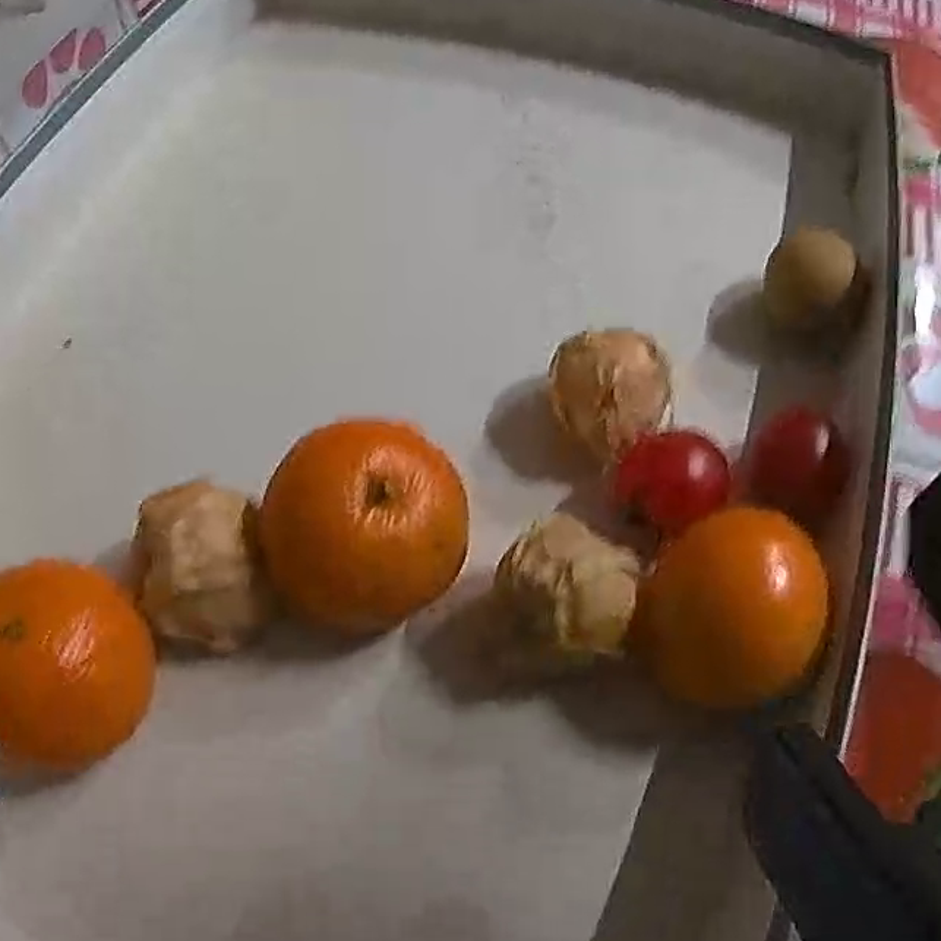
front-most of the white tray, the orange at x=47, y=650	The orange.
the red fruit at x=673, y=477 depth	161 mm.
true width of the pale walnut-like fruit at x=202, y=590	24 mm.
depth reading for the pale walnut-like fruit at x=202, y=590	158 mm.
